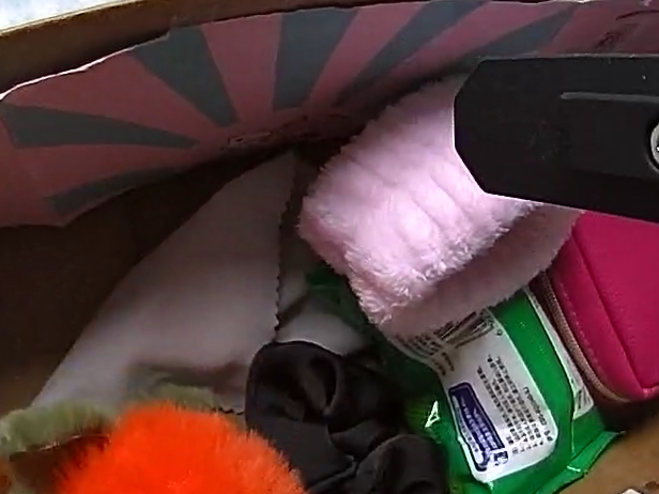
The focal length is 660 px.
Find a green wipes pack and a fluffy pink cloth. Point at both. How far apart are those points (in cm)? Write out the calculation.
Green wipes pack: at (503, 403), depth ≈ 19.3 cm
Fluffy pink cloth: at (407, 221), depth ≈ 15.9 cm
Difference in the image plane ≈ 6.3 cm
Depth difference = 19.3 - 15.9 = 3.4 cm
Distance = √(difference in the image plane² + depth difference²) = √(6.3² + 3.4²) = 7.2 cm
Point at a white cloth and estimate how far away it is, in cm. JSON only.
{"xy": [193, 296], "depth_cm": 19.4}
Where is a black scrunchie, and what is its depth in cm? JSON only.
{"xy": [342, 457], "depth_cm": 18.4}
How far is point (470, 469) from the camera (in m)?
0.194
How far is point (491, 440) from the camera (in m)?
0.195
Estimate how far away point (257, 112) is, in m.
0.180
